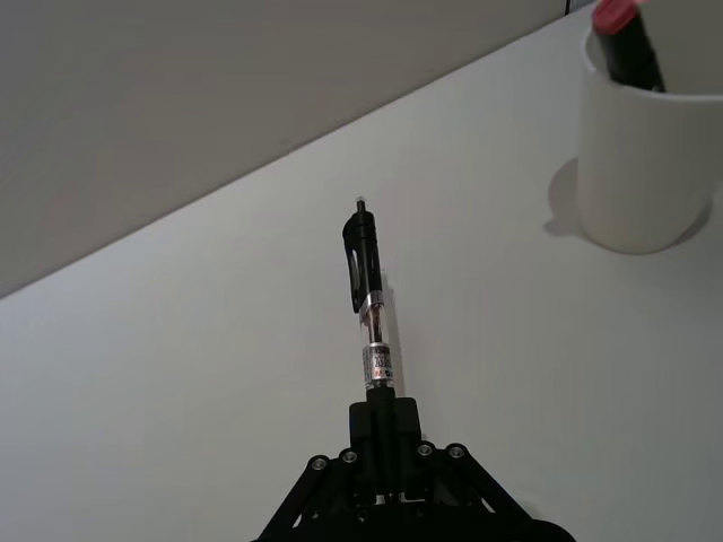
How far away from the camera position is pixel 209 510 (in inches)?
7.55

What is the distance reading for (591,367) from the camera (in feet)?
0.67

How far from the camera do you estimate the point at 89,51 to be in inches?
11.16

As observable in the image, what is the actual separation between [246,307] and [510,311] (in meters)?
0.14

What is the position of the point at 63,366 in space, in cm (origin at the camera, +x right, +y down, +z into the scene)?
(-16.4, 5.6, 24.1)

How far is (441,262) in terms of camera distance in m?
0.24

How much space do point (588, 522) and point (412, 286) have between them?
125 millimetres

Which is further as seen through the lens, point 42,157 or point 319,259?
point 42,157

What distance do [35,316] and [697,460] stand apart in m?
0.35

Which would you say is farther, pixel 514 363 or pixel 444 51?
pixel 444 51

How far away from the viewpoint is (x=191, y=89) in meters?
0.33

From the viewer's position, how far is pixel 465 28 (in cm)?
37.2

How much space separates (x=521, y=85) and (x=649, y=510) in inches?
10.14

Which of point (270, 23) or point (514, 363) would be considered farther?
point (270, 23)

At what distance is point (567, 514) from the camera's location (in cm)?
17.6

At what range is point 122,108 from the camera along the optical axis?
0.32m

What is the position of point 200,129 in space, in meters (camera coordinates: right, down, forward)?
(-0.127, -0.106, 0.347)
